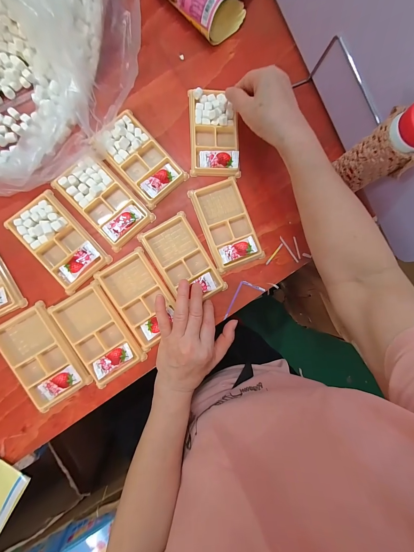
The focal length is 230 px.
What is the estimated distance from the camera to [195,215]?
37.0cm

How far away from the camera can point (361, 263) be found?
0.278 m

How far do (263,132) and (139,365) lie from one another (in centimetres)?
37.0

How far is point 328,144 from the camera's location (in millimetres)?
408

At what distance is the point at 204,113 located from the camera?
1.199 ft

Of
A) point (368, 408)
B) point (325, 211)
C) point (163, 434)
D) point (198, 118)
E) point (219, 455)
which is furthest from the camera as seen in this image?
point (198, 118)

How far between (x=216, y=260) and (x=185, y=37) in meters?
0.364

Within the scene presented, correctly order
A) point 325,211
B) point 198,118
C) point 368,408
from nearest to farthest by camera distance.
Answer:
point 368,408
point 325,211
point 198,118

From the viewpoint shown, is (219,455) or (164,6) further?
(164,6)

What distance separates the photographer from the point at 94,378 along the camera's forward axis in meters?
0.338

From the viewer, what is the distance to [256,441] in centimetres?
23.9

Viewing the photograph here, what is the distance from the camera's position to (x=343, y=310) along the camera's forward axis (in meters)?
0.299

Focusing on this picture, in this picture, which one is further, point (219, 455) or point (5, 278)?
point (5, 278)

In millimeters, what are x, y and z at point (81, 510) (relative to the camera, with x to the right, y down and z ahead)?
(-347, 648, 648)

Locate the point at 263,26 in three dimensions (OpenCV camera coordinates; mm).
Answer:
(94, -416, 390)

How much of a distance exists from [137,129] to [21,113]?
0.170 m

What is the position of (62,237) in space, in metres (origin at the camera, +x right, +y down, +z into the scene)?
(-0.212, -0.057, 0.344)

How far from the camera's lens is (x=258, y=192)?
1.267 feet

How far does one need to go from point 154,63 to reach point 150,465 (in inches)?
23.04

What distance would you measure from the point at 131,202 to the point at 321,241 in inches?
10.90

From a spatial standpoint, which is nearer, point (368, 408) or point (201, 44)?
point (368, 408)

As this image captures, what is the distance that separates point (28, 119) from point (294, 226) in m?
0.431

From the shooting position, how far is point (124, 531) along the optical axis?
0.275m
